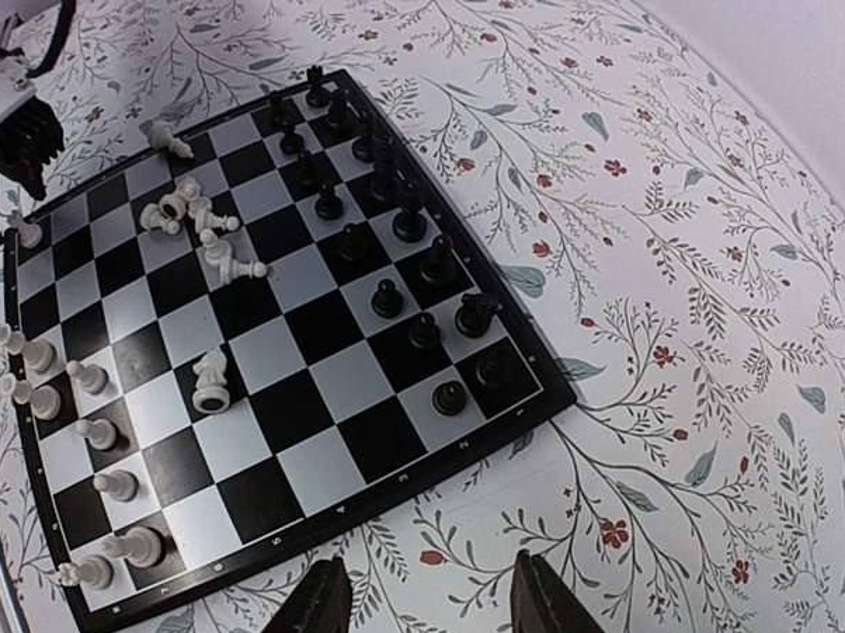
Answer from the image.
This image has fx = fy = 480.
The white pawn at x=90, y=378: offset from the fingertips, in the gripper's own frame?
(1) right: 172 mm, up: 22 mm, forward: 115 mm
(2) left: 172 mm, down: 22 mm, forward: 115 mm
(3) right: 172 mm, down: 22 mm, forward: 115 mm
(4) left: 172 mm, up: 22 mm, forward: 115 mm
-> 2
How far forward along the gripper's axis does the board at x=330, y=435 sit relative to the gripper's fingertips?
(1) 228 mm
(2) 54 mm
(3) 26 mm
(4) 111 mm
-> 4
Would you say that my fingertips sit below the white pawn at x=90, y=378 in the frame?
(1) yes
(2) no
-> 1
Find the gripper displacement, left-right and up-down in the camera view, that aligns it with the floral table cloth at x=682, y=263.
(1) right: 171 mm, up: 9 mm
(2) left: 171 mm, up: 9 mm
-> 1
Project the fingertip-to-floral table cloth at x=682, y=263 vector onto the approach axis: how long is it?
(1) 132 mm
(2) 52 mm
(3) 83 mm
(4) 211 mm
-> 4
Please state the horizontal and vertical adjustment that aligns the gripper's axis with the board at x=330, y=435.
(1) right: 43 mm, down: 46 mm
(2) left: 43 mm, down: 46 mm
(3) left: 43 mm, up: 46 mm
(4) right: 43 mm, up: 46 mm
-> 2
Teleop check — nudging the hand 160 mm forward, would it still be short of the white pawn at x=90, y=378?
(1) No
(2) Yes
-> 1
